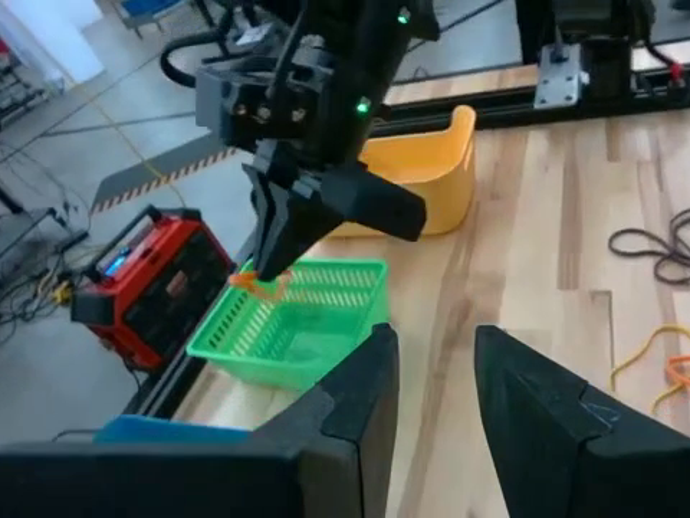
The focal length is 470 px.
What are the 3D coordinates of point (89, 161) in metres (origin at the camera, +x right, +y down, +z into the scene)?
(-1.897, -0.728, 3.703)

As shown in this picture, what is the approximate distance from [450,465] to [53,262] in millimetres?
2888

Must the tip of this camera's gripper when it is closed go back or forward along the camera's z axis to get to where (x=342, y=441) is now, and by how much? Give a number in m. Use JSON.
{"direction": "back", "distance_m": 0.050}

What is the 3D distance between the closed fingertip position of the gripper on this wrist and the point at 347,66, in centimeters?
22.3

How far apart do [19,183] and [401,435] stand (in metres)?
4.17

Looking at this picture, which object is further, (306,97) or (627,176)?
(627,176)

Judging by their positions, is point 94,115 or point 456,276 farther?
point 94,115

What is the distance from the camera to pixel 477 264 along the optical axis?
43.1 cm

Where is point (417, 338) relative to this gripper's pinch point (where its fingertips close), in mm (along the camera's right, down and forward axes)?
(41, 48, 285)

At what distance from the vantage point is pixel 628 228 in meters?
0.40

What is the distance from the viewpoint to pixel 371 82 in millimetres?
292

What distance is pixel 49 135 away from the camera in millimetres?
4493

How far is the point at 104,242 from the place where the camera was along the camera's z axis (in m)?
2.65

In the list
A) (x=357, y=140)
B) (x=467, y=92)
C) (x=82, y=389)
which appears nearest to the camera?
(x=357, y=140)

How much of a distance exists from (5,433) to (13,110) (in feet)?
14.89

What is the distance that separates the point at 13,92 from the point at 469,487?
625.6 cm

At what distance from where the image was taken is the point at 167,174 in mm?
3055

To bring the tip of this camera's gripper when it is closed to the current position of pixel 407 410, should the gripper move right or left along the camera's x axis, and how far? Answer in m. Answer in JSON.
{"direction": "right", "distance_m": 0.026}

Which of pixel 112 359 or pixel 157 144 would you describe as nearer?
pixel 112 359

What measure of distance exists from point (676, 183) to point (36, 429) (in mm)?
2078

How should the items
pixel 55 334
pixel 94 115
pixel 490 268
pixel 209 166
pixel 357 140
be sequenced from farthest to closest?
pixel 94 115 → pixel 209 166 → pixel 55 334 → pixel 490 268 → pixel 357 140

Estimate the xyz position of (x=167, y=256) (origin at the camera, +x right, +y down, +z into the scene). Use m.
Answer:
(-0.600, -0.007, 1.666)

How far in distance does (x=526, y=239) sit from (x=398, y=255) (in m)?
0.13

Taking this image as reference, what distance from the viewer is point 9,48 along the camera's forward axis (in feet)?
16.76

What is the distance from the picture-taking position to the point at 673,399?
0.920 ft

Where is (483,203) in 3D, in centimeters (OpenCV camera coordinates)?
(15.1, -6.0, 49.2)

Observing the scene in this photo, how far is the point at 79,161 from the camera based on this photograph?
3.77m
